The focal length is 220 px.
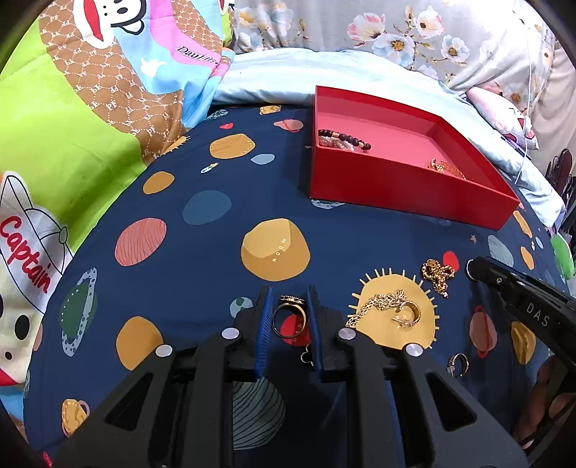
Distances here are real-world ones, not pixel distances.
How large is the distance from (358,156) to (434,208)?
0.305 feet

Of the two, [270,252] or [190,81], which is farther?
[190,81]

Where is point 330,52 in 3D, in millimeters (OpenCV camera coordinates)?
(205, -875, 791)

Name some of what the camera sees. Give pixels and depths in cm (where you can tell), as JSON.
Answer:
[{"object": "gold ring", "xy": [288, 318]}, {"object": "small silver ring", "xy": [458, 364]}, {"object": "cartoon-print quilt", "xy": [90, 107]}, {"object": "red box", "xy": [396, 187], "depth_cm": 16.0}]

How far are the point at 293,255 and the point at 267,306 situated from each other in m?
0.06

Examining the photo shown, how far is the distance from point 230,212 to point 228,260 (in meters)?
0.04

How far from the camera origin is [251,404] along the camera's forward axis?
0.09m

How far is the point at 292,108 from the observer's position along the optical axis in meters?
0.34

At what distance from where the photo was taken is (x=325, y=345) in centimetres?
6.9

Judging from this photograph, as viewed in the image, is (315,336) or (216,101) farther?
(216,101)

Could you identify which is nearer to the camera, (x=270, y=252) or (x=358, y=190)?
(x=270, y=252)

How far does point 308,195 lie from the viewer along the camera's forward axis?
0.18 meters

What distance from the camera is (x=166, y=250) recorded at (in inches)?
5.62

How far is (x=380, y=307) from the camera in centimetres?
12.5

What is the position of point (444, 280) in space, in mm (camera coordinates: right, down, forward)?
(122, 36, 138)

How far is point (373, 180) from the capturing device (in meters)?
0.16

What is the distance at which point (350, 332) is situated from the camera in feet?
0.24

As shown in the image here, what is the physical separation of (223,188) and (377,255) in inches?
5.54
